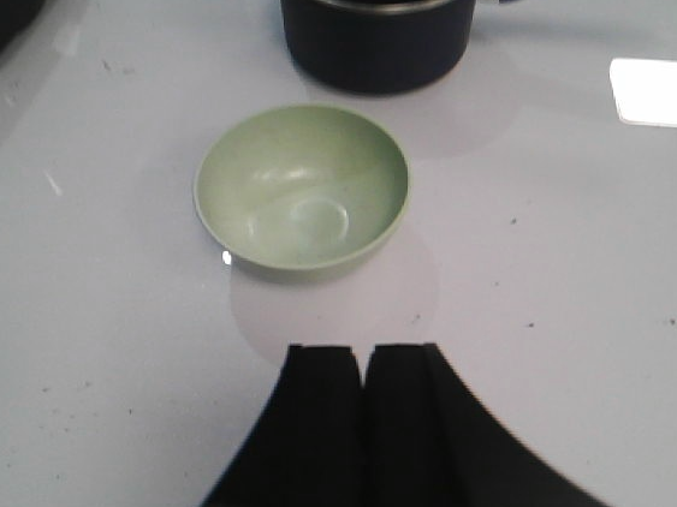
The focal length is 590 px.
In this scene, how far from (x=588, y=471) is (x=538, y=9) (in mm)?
414

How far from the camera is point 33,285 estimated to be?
393 mm

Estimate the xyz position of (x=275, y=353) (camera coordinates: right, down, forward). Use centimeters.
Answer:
(-3.8, 6.1, 36.5)

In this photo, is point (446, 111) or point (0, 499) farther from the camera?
point (446, 111)

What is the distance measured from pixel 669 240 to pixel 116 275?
0.373 m

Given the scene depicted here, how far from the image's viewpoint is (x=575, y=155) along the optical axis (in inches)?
17.54

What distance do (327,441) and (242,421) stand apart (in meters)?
0.274

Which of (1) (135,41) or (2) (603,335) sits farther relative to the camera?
(1) (135,41)

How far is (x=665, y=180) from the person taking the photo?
43.1cm

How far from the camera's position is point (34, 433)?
1.124ft

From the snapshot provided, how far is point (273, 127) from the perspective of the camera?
41.5 cm

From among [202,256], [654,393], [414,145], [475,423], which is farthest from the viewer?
[414,145]

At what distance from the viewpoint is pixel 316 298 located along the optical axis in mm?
385

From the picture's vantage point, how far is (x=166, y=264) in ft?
1.315

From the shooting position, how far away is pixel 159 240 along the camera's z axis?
1.351 ft

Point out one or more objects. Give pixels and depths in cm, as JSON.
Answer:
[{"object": "green bowl", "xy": [302, 188], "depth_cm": 43.7}]

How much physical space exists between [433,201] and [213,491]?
36.7cm

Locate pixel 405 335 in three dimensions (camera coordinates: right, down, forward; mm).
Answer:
(42, 51, 369)
